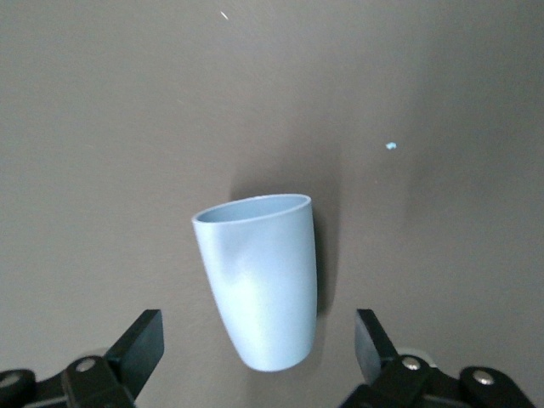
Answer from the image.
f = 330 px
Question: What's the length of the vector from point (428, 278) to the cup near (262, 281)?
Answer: 0.135 m

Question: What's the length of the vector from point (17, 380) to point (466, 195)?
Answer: 0.276 m

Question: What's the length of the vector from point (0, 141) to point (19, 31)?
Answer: 0.093 m

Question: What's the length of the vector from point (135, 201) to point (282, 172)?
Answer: 0.125 m

